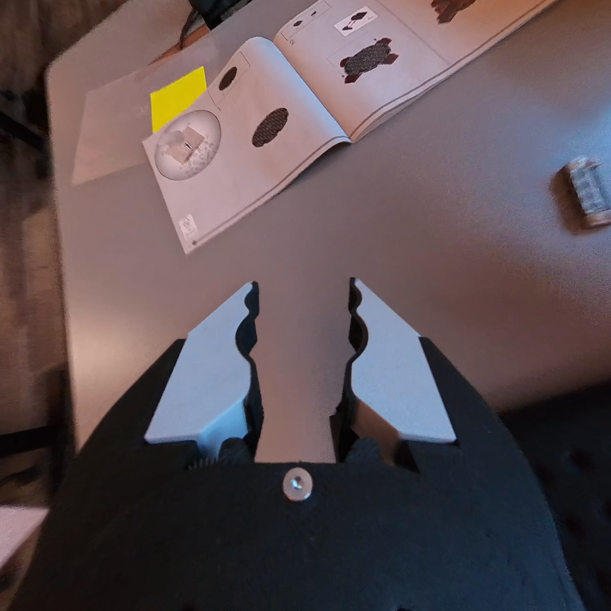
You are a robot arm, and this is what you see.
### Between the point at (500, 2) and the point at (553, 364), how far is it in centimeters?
roughly 29.8 centimeters

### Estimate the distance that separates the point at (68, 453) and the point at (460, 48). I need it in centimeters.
roughly 170.5 centimeters

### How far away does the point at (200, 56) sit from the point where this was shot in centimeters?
roughly 31.5 centimeters

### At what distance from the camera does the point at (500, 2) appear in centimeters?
roughly 21.6 centimeters

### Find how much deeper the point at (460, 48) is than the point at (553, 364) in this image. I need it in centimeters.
roughly 5.7 centimeters

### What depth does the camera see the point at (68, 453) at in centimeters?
roughly 111.5 centimeters

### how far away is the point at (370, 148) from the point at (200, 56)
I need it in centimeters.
roughly 26.6 centimeters

